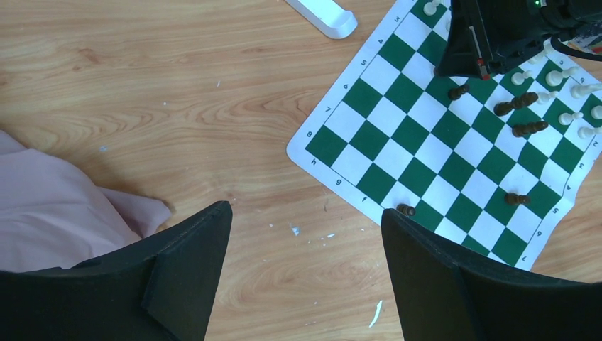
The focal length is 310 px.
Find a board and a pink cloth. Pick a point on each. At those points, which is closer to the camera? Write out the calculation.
Board: at (397, 145), depth ~ 37.3 cm
Pink cloth: at (69, 220), depth ~ 24.7 cm
Depths: 24.7 < 37.3
Answer: pink cloth
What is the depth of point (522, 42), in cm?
25.6
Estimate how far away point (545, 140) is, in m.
0.395
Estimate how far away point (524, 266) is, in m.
0.381
